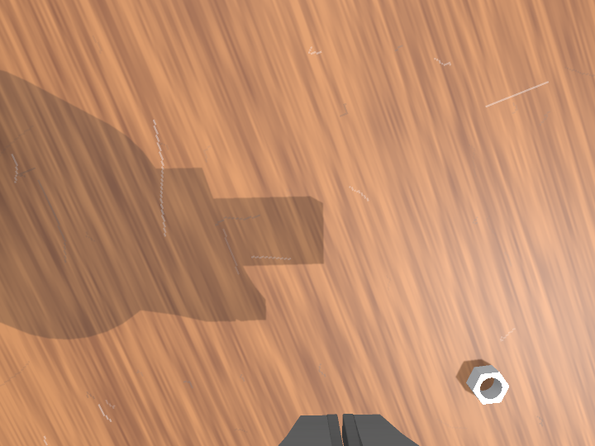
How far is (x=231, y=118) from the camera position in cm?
12.4

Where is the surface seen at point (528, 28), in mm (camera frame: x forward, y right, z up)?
(124, 65, 55)

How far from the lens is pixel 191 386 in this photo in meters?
0.134

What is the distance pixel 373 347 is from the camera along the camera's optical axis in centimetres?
13.5

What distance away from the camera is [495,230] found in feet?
0.432

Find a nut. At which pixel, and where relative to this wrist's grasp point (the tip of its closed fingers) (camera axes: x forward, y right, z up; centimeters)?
[493,391], offset (3.8, 5.1, -0.7)

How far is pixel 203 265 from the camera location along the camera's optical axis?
129 mm

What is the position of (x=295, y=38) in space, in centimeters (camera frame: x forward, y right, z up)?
(12.2, -0.1, 5.1)

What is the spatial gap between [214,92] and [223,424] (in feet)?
0.324

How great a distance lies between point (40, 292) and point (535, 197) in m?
0.147

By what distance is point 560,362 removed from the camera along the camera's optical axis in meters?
0.138

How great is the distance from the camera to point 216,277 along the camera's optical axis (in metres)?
0.130

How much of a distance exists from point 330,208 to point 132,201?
0.056m

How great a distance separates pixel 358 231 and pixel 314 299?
24 millimetres

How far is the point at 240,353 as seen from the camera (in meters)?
0.133
